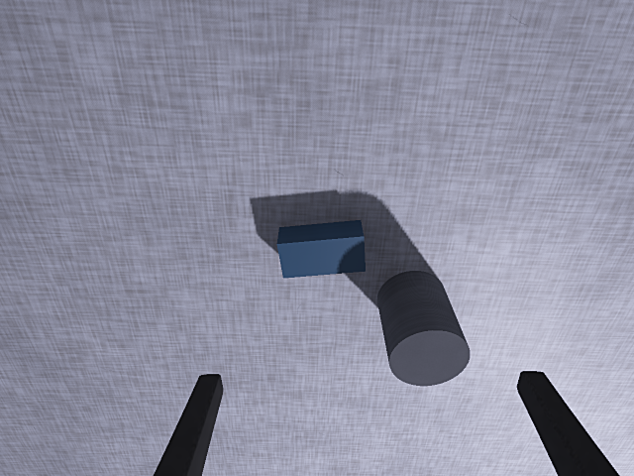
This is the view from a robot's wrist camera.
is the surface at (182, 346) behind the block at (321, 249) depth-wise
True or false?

True.

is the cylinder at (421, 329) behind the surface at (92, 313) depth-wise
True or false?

False.

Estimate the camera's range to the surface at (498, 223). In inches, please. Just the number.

11.1

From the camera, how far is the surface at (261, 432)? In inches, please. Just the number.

16.1

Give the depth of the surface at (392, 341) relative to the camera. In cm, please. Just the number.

26.4

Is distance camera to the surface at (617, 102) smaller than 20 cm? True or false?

False.

